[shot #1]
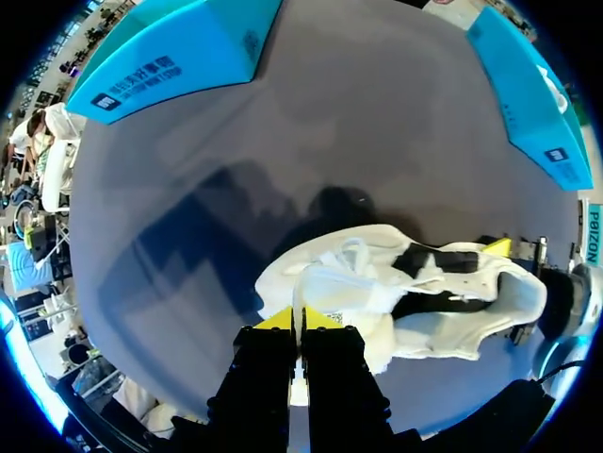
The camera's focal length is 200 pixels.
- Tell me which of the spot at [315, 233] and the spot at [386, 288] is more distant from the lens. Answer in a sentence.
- Of the spot at [315, 233] and the spot at [386, 288], the one sitting further away is the spot at [315, 233].
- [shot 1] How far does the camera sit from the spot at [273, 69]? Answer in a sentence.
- The camera is separated from the spot at [273, 69] by 7.6 in.
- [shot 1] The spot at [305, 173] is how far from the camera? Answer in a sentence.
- The camera is separated from the spot at [305, 173] by 7.8 in.
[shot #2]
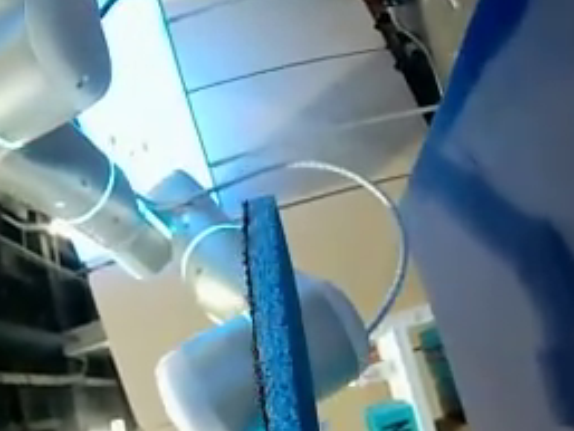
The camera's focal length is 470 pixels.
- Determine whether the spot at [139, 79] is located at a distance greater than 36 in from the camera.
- yes
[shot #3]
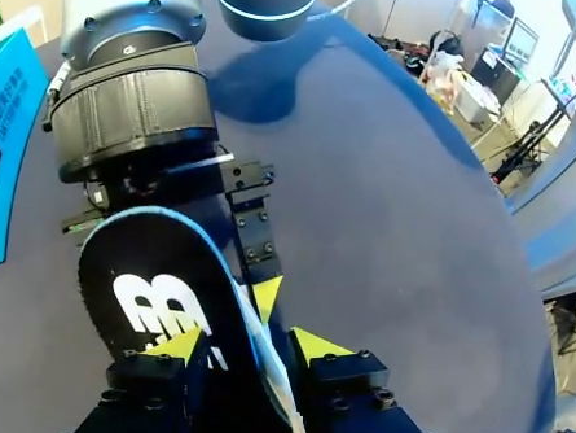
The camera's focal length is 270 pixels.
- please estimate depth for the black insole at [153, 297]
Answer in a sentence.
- The camera depth at the black insole at [153, 297] is 3.5 in.
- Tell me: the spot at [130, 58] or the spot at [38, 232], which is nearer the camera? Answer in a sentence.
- Looking at the spot at [130, 58] and the spot at [38, 232], the camera sits closer to the spot at [130, 58].
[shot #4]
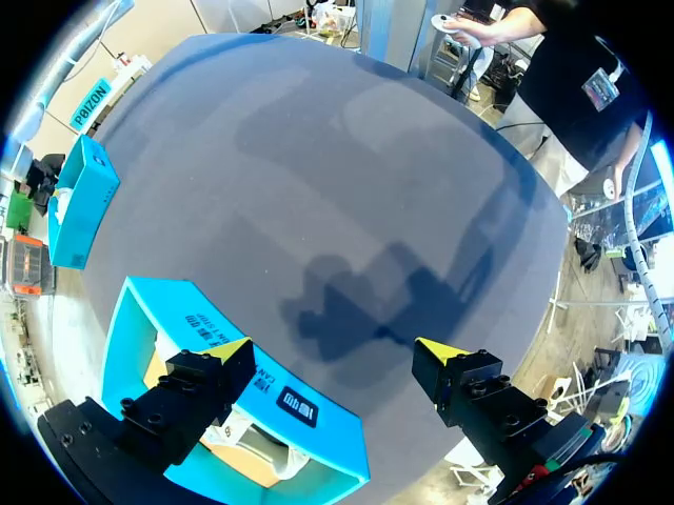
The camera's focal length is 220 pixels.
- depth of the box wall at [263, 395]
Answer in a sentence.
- The distance from the camera to the box wall at [263, 395] is 8.3 in.
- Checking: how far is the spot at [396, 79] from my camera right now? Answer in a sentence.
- The camera is separated from the spot at [396, 79] by 14.6 in.
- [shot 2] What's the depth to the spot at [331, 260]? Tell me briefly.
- The camera depth at the spot at [331, 260] is 84.6 in.
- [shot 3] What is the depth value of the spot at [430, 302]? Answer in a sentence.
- The z-distance from the camera to the spot at [430, 302] is 9.1 in.
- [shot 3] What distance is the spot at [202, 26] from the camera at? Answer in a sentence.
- The distance between the lens and the spot at [202, 26] is 5.4 in.
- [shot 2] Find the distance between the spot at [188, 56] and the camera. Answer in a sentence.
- The camera sees the spot at [188, 56] at a depth of 100.7 in.
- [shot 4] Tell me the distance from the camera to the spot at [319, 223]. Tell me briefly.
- The spot at [319, 223] is at a depth of 13.0 in.
